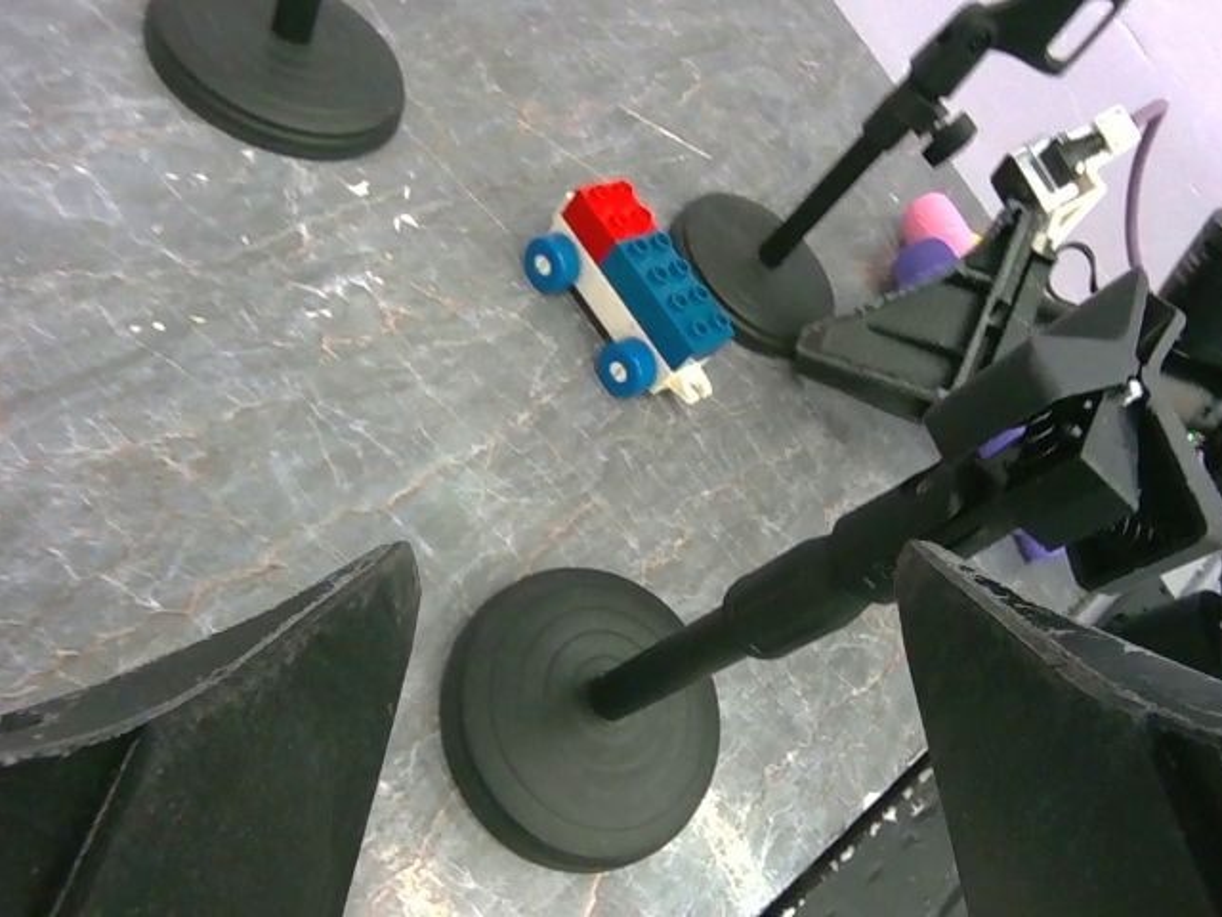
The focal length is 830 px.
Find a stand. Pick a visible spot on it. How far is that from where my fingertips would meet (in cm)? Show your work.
Where the fingertips would meet: at (657, 564), depth ≈ 14.9 cm
Stand: at (281, 67), depth ≈ 35.8 cm
Ahead = object depth - fingertip depth = 35.8 - 14.9 = 20.9 cm
Right of the fingertips ≈ -16.7 cm
Down from the fingertips ≈ -19.1 cm
Straight-line distance = sqrt(ahead^2 + right^2 + down^2) = sqrt(20.9^2 + (-16.7)^2 + (-19.1)^2) = 32.9 cm
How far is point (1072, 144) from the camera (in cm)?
41.2
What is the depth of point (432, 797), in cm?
26.8
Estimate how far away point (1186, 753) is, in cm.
6.8
